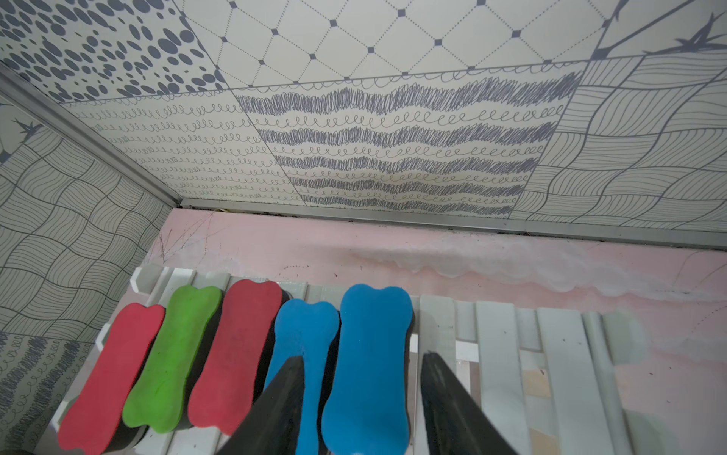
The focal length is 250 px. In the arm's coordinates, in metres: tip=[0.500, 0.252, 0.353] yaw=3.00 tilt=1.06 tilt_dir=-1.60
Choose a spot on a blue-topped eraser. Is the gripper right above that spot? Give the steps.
Blue-topped eraser: at (364, 422)
Going straight down, the gripper lands at: (373, 375)
Gap right in the image ≈ -0.005 m
Gap up in the image ≈ -0.017 m
Image right, in the arm's axes = (cos(yaw), sin(yaw)) = (cos(3.00), sin(3.00)) = (-0.990, 0.141)
Image up, in the arm's axes = (-sin(yaw), cos(yaw)) = (-0.141, -0.990)
Move = gap right × image right + gap up × image up = -0.005 × (-0.990, 0.141) + (-0.017) × (-0.141, -0.990) = (0.007, 0.016) m
New position = tip + move = (0.500, 0.252) + (0.007, 0.016) = (0.507, 0.268) m
Length of the move = √(0.007² + 0.016²) = 0.017 m
Lined up (within 0.02 m)? 0.017 < 0.02, so yes
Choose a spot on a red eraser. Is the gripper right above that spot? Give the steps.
Red eraser: at (220, 399)
Going straight down, the gripper lands at: (373, 375)
Gap right in the image ≈ -0.079 m
Gap up in the image ≈ -0.008 m
Image right, in the arm's axes = (cos(yaw), sin(yaw)) = (cos(3.00), sin(3.00)) = (-0.990, 0.141)
Image up, in the arm's axes = (-sin(yaw), cos(yaw)) = (-0.141, -0.990)
Move = gap right × image right + gap up × image up = -0.079 × (-0.990, 0.141) + (-0.008) × (-0.141, -0.990) = (0.079, -0.003) m
New position = tip + move = (0.500, 0.252) + (0.079, -0.003) = (0.579, 0.249) m
Length of the move = √(0.079² + (-0.003)²) = 0.079 m
Lined up (within 0.02 m)? 0.079 ≥ 0.02, so no
